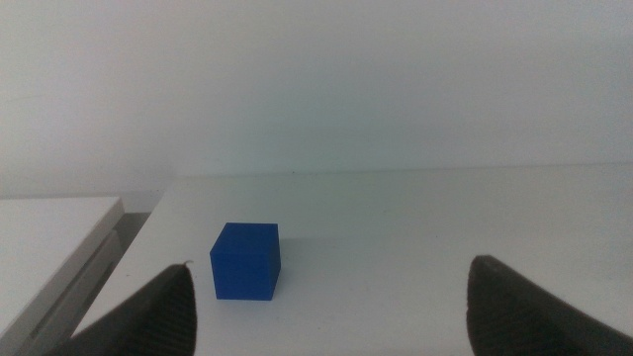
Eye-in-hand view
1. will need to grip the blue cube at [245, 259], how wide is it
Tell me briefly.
Approximately 6.6 cm.
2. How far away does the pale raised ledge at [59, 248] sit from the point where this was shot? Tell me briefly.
I'd say 49.1 cm.
